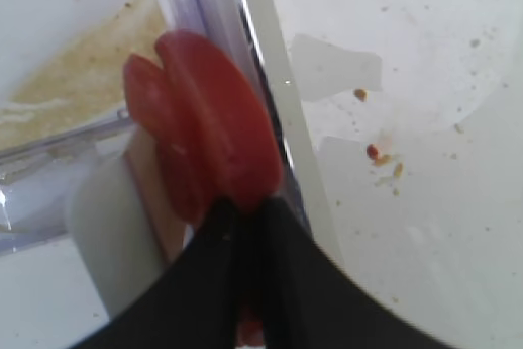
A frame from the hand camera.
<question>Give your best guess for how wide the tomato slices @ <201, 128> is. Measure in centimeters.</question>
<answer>3 centimeters</answer>
